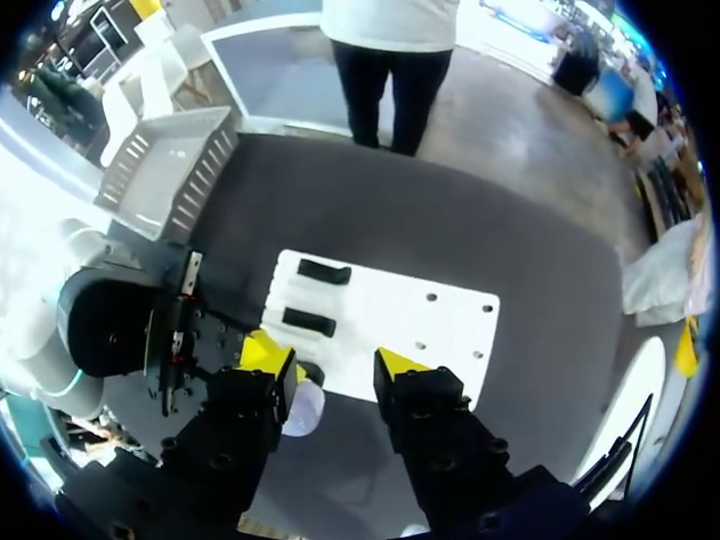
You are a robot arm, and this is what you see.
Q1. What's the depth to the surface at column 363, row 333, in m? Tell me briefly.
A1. About 0.280 metres from the camera.

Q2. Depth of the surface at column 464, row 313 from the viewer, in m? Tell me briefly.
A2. It's roughly 0.279 metres from the lens.

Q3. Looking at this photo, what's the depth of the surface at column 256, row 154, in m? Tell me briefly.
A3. The depth is 0.340 metres.

